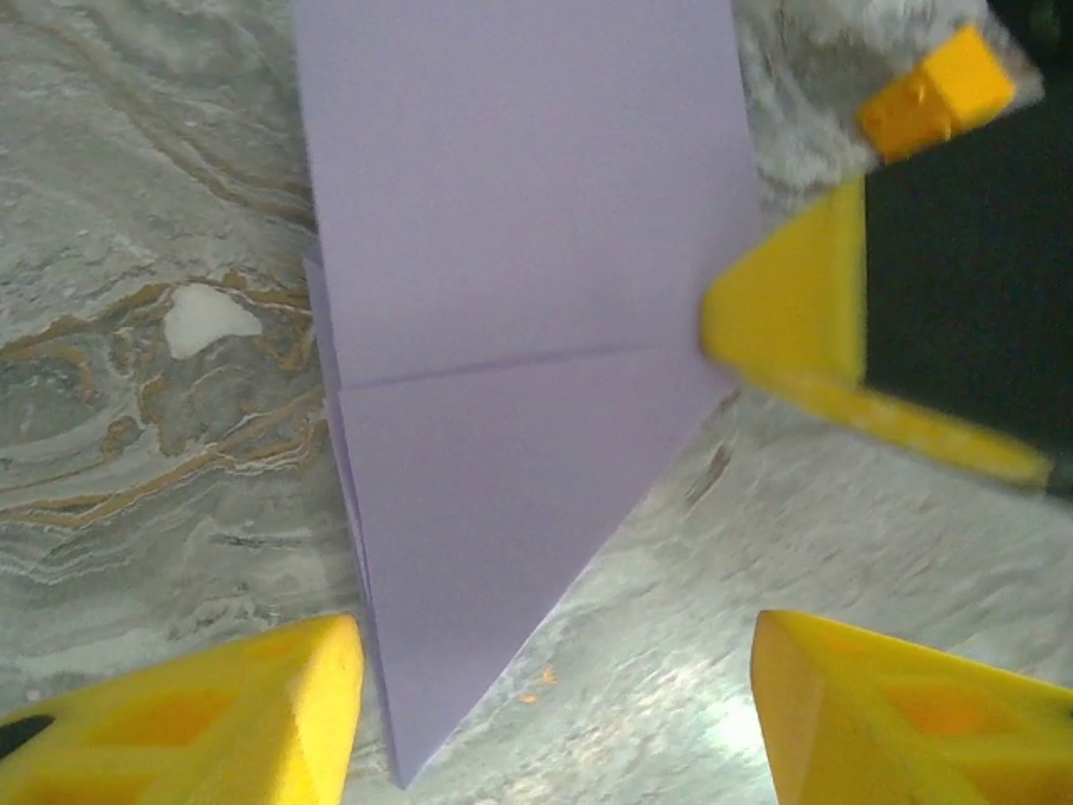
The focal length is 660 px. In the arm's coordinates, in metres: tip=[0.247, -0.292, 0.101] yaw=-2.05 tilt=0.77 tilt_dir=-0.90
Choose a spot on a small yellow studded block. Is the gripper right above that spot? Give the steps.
Small yellow studded block: pixel (959, 88)
Spot straight below the gripper: (455, 621)
Offset right in the picture ≈ 0.175 m
Offset up in the picture ≈ 0.179 m
Picture right, in the arm's axes = (cos(yaw), sin(yaw)) = (cos(-2.05), sin(-2.05)) = (-0.461, -0.887)
Picture up, in the arm's axes = (-sin(yaw), cos(yaw)) = (0.887, -0.461)
Move = offset right × picture right + offset up × picture up = 0.175 × (-0.461, -0.887) + 0.179 × (0.887, -0.461) = (0.078, -0.238) m
Target = tip + move = (0.247, -0.292) + (0.078, -0.238) = (0.325, -0.530) m
Length of the move = √(0.078² + (-0.238)²) = 0.250 m
Lined up (within 0.02 m)? 0.250 ≥ 0.02, so no
